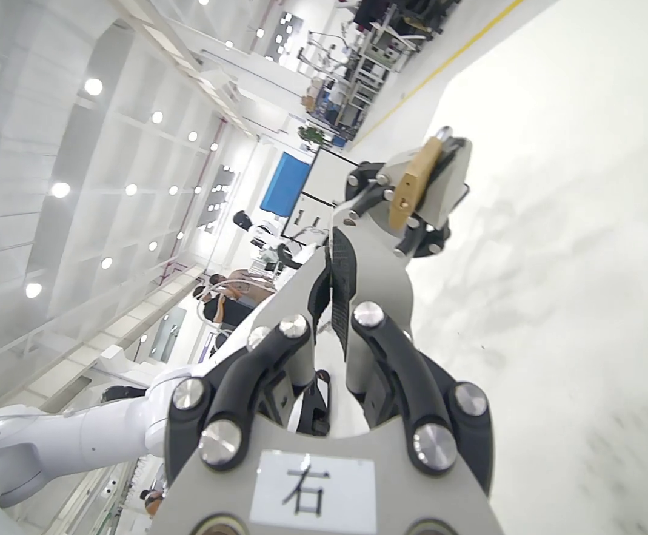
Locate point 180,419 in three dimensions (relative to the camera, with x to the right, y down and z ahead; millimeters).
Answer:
(-33, 35, 66)

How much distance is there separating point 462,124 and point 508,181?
0.191m

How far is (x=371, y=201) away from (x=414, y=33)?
5079 mm

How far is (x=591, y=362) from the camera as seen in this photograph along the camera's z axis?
0.175 m

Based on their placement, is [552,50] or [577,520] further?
[552,50]

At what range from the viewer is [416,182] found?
147mm

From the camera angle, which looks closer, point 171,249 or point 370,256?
point 370,256

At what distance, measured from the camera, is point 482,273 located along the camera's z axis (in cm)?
29.6

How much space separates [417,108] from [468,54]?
83.4 centimetres

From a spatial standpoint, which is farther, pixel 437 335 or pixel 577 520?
pixel 437 335

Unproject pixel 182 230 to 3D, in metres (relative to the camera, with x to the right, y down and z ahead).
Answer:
(-3.101, -0.828, 6.230)

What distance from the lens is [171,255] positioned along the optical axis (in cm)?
630.2

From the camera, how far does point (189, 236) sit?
246.73 inches

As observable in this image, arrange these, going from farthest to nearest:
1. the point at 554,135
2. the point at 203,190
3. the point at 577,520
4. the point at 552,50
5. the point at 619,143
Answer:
the point at 203,190, the point at 552,50, the point at 554,135, the point at 619,143, the point at 577,520

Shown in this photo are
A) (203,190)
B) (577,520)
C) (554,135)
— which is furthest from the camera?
(203,190)

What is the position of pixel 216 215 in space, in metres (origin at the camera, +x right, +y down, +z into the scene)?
(-2.330, -1.162, 6.225)

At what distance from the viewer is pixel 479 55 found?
83.96 inches

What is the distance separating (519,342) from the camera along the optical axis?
232mm

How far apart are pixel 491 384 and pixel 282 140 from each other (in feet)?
21.375

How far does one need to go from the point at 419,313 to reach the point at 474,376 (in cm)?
12.8

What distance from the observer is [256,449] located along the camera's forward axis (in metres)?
0.064

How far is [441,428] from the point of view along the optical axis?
64 millimetres

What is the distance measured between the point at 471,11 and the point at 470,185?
361.5 cm
